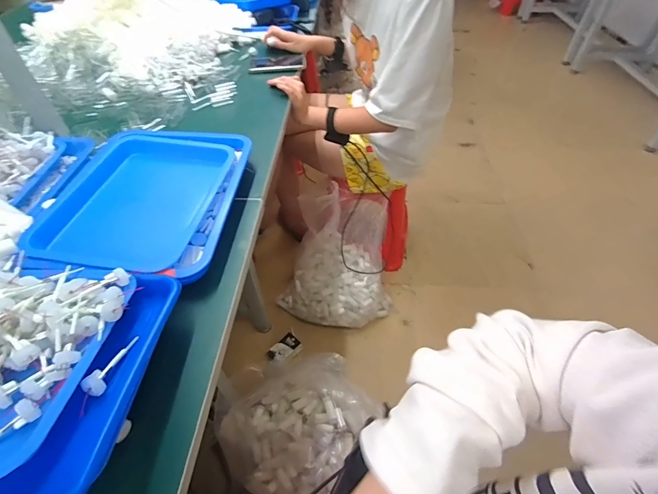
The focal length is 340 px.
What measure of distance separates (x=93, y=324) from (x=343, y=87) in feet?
6.535

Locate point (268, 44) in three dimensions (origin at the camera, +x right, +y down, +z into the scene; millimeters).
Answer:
(-175, -590, 997)

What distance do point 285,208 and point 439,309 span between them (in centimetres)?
70.6

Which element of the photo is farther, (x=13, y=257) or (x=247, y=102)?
(x=247, y=102)

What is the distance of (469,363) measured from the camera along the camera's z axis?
0.263 meters

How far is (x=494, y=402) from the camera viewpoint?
0.242m

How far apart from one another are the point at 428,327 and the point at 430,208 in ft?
3.304

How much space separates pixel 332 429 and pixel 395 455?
0.621m

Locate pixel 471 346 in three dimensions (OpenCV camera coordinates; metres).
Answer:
(0.114, 0.079, 0.272)

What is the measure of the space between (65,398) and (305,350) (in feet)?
2.888

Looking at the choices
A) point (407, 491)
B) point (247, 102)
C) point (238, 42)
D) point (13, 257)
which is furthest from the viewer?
point (238, 42)

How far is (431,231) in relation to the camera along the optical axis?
2.065 metres

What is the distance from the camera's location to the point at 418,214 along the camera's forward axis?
208.8 centimetres

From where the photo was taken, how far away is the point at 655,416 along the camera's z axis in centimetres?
18.8

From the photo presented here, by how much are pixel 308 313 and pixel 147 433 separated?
78.3 centimetres

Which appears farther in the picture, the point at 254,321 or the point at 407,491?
the point at 254,321

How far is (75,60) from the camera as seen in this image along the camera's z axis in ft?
2.878

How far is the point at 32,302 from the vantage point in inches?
14.13

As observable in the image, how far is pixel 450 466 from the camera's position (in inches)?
8.17

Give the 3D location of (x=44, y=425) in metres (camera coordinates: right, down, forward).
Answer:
(-0.240, 0.151, 0.289)

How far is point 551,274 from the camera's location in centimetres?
177.6

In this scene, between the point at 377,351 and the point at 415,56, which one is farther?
the point at 377,351

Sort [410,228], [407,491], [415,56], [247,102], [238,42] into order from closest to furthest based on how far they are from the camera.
[407,491] < [415,56] < [247,102] < [238,42] < [410,228]
